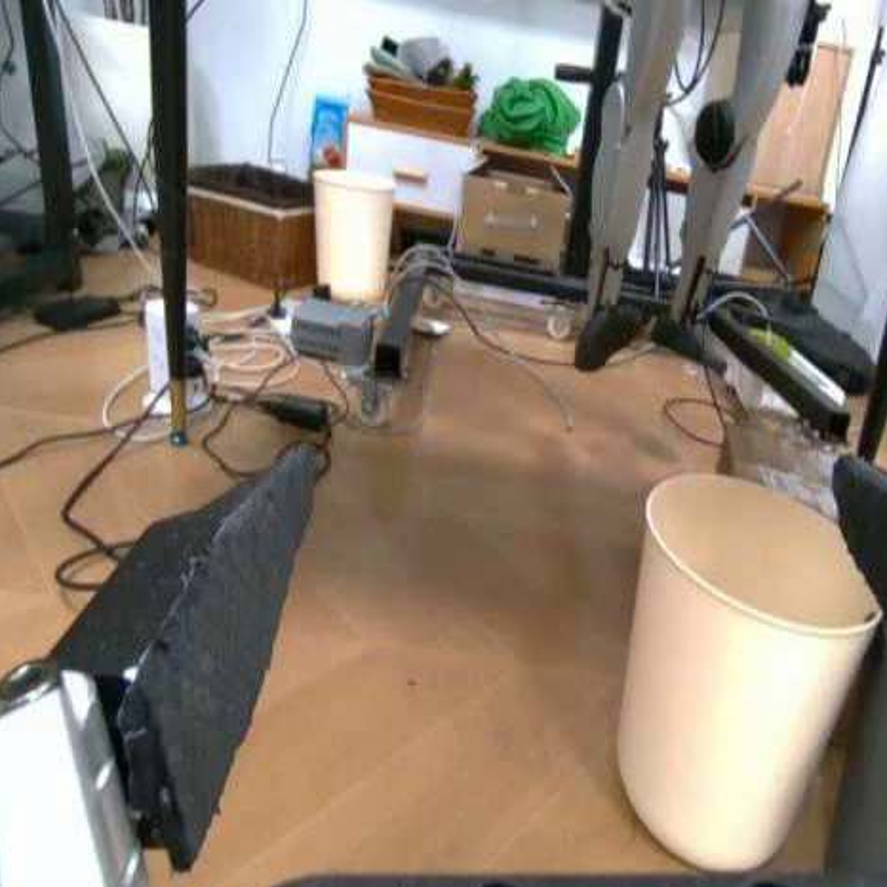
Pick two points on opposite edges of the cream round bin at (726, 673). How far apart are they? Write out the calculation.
Physical span ~ 19.3 cm
Edge pixels: (629, 662), (848, 688)
Span in the image = sqrt((848 - 629)**2 + (688 - 662)**2) = 221 px
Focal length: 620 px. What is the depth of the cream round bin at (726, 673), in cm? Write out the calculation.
Depth = focal length * physical span / span in the image = 620 * 19.3 / 221 = 54.1 cm
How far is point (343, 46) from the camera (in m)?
2.40
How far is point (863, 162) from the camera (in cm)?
216.4
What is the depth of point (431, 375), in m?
1.55
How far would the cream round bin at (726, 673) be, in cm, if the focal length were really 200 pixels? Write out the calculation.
Depth = focal length * physical span / span in the image = 200 * 19.3 / 221 = 17.5 cm
